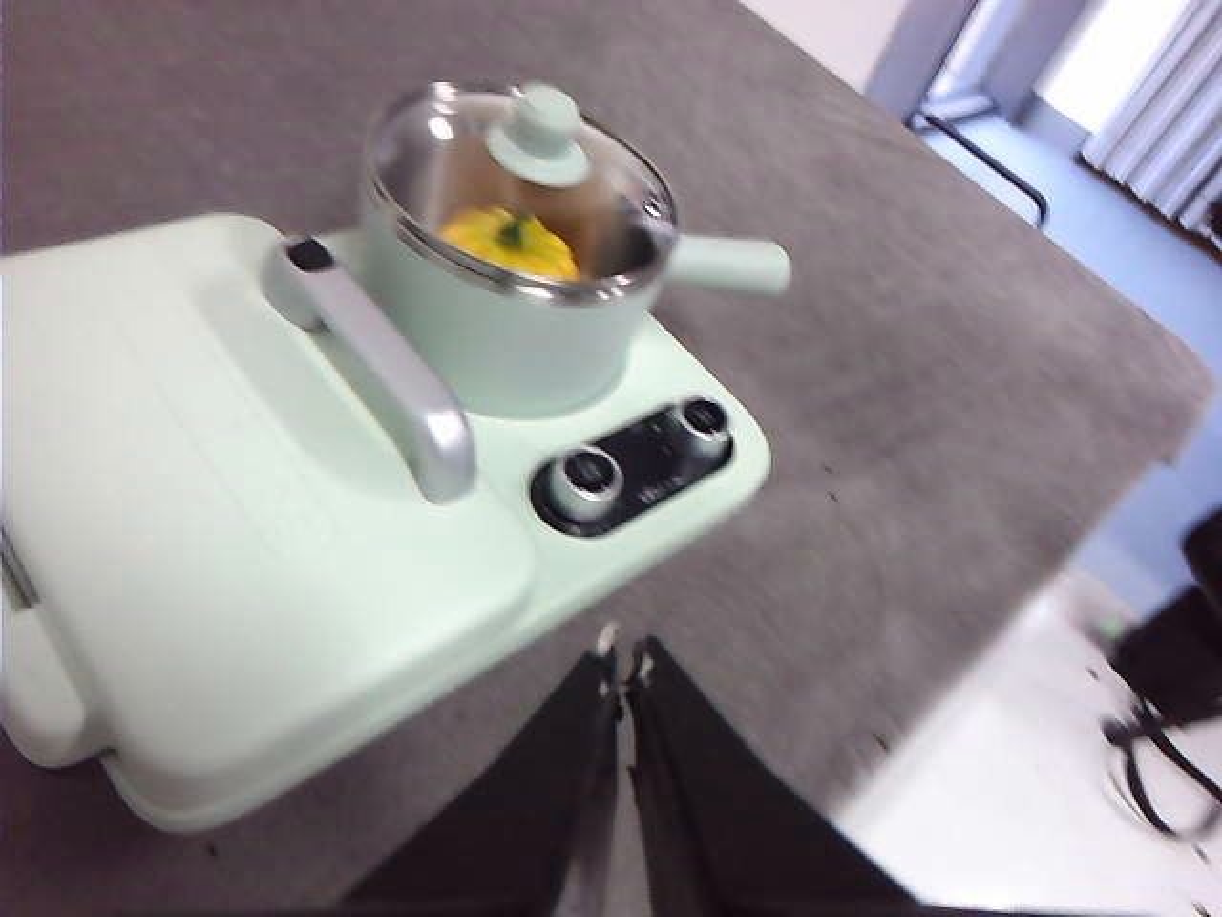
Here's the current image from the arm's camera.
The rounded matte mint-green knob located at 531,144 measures 4 cm across.
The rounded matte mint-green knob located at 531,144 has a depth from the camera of 40 cm.
